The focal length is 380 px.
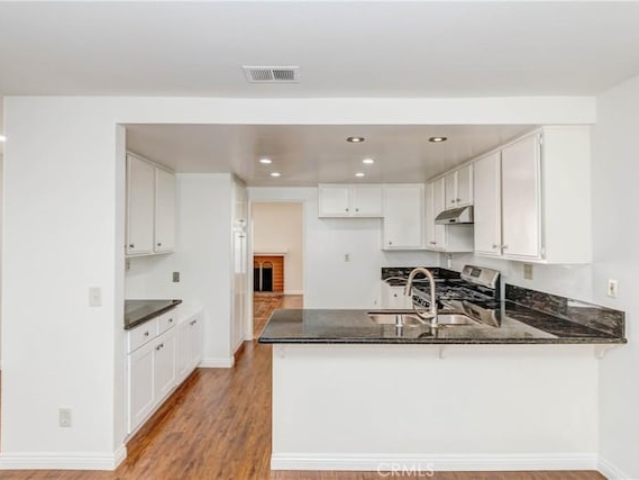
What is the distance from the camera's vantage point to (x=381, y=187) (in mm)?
5123

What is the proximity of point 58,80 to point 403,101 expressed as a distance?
6.61ft

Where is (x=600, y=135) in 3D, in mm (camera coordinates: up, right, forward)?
(644, 1728, 2390)

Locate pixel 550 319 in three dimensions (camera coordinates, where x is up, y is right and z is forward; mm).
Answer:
(-554, 1606, 2686)

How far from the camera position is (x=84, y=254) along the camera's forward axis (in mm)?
2353

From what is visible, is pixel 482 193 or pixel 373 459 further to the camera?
pixel 482 193

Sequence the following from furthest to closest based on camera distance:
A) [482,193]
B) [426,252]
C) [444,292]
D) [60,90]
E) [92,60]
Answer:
1. [426,252]
2. [444,292]
3. [482,193]
4. [60,90]
5. [92,60]

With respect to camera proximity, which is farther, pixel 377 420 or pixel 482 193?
pixel 482 193

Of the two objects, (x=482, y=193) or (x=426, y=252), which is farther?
(x=426, y=252)

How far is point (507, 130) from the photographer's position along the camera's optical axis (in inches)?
101

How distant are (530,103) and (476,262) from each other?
7.14 feet

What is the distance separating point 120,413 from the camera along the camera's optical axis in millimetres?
2448

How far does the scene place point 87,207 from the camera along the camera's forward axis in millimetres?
2355

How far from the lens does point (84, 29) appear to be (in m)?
1.58

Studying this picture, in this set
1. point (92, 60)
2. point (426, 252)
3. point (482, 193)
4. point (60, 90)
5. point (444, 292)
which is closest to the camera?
point (92, 60)

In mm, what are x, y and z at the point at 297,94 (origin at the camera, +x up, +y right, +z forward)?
(880, -138, 2304)

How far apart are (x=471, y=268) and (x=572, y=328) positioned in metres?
1.75

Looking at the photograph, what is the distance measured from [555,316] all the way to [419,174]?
7.31 feet

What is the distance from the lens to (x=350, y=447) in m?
2.41

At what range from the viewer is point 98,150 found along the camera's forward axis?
2.37m

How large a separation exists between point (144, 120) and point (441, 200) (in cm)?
320

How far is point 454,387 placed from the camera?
96.1 inches

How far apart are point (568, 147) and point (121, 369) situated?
3.22 m
